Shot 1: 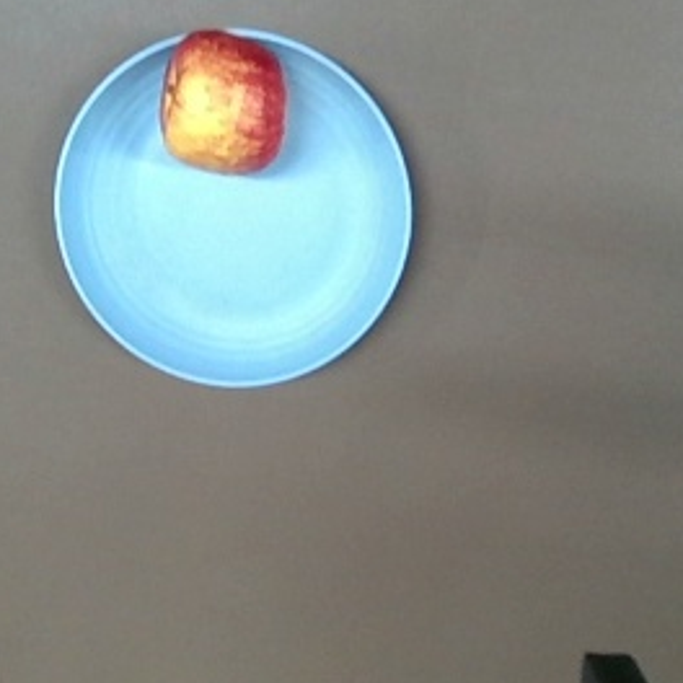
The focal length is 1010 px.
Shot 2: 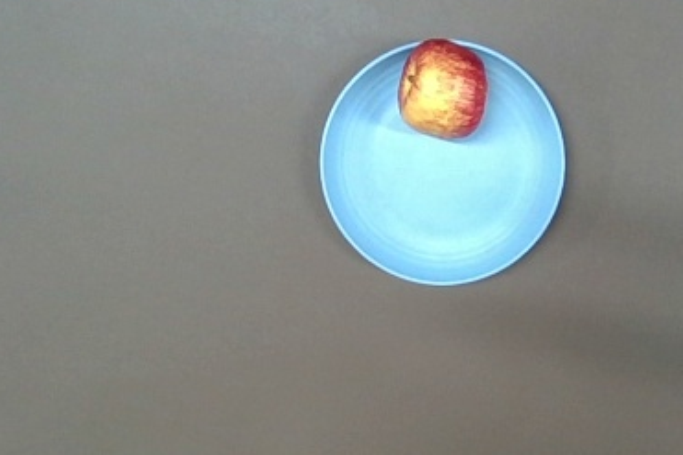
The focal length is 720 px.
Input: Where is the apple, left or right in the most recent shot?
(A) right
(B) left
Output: A
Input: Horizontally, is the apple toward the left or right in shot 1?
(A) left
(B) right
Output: A
